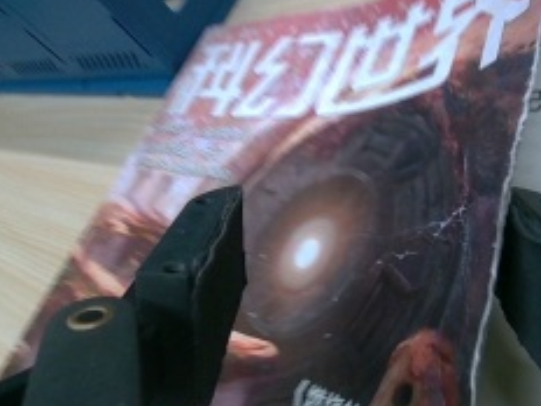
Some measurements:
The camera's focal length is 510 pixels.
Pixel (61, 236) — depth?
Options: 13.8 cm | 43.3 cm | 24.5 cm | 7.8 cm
24.5 cm

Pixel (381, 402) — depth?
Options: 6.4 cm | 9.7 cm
9.7 cm

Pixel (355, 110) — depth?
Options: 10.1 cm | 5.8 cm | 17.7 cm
17.7 cm

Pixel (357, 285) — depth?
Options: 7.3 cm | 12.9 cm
12.9 cm

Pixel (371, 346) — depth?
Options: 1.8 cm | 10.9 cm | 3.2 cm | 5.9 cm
10.9 cm

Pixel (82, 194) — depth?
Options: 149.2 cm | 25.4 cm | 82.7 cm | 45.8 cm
25.4 cm

